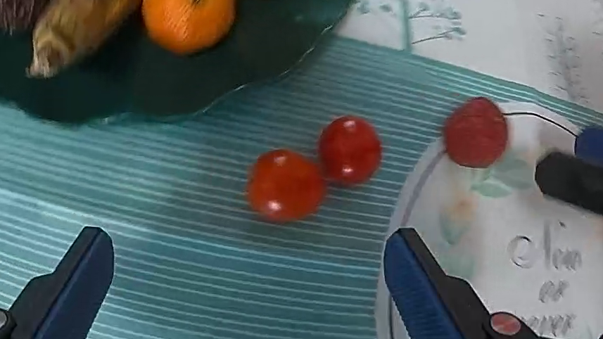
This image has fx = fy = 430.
Operator: If this photo were printed as a transparency, would the small orange fruit at (188, 2) appear on the right or left when viewed face-up?
[A] left
[B] right
Robot: A
Operator: If you sort the small orange fruit at (188, 2) and the red tomato at (286, 183) by negative x ascending, which is at index 0, the small orange fruit at (188, 2) or the red tomato at (286, 183)?
[A] the small orange fruit
[B] the red tomato
Robot: B
